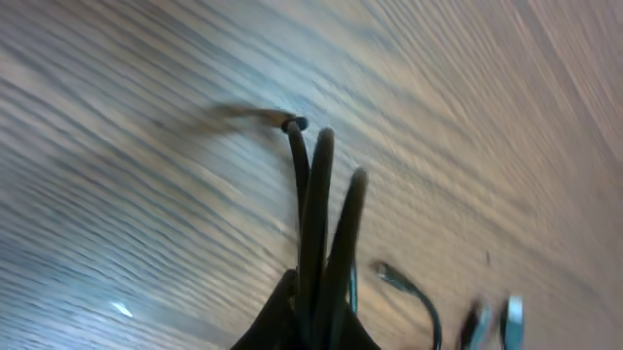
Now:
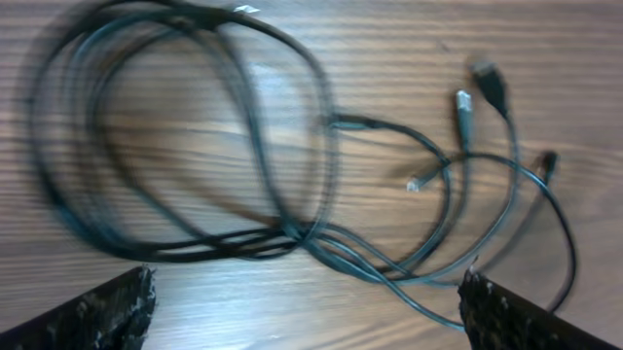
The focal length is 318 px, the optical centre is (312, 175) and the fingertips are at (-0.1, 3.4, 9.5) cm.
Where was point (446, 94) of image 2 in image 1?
[470, 299]
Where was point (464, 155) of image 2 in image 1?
out of view
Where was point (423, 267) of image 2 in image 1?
out of view
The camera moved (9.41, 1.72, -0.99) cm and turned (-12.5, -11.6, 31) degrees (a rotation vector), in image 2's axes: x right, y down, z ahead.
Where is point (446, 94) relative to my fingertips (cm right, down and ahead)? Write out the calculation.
Same point in image 1: (470, 299)
Lens distortion: small
Corrected for the turn = (470, 299) rotated by (12.5, 11.6, -31) degrees = (581, 113)
Disparity in x = 581 - 446 = 135 px
Pixels from centre = 581 - 312 = 269 px
Depth = (focal length * move right - pixels from centre * move ahead) / disparity = (318 * 9.41 - 269 * (-0.99)) / 135 = (2992.38 - (-266.31)) / 135 = 3258.69 / 135 = 24.1 cm
Right of the camera = (x - centre x) * depth / focal length = (446 - 312) * 24.1 / 318 = 10.2 cm
Down from the camera = (y - centre y) * depth / focal length = (94 - 175) * 24.1 / 318 = -6.1 cm
Offset = (right, down, depth) - fingertips = (10.2, -6.1, 24.1) - (-0.1, 3.4, 9.5) = (10.3, -9.5, 14.6) cm
Would the fingertips close on that exact spot? no
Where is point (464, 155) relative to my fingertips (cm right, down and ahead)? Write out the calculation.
Same point in image 1: out of view, so can't triangulate
Depth by eye: about 25.7 cm
Right of the camera = (x - centre x) * depth / focal length = (464 - 312) * 25.7 / 318 = 12.3 cm
Down from the camera = (y - centre y) * depth / focal length = (155 - 175) * 25.7 / 318 = -1.6 cm
Offset = (right, down, depth) - fingertips = (12.3, -1.6, 25.7) - (-0.1, 3.4, 9.5) = (12.4, -5.0, 16.2) cm
Would the fingertips close on that exact spot? no
